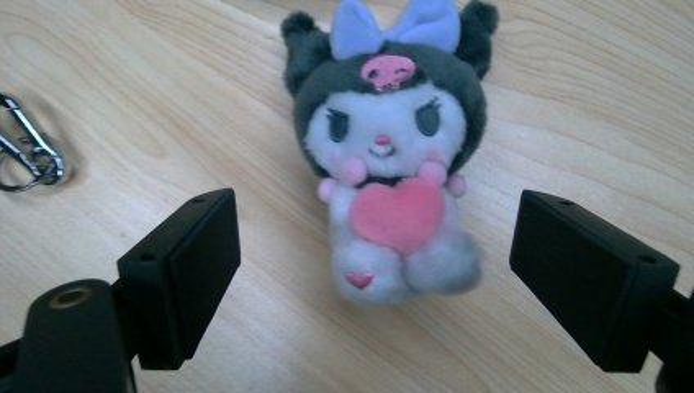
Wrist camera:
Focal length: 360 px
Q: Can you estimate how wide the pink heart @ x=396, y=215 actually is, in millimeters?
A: The physical width of the pink heart @ x=396, y=215 comes out to 27 millimeters.
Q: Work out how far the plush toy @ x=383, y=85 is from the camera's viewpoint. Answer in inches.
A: The distance from the camera to the plush toy @ x=383, y=85 is 4.9 inches.
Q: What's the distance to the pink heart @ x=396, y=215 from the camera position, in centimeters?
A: Measured from the camera, the pink heart @ x=396, y=215 is 11.2 centimeters away.
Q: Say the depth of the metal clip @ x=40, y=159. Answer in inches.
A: The camera is separated from the metal clip @ x=40, y=159 by 6.4 inches.
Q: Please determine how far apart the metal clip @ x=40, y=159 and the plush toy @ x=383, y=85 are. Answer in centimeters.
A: As the crow flies, the metal clip @ x=40, y=159 to the plush toy @ x=383, y=85 is 15.9 centimeters.
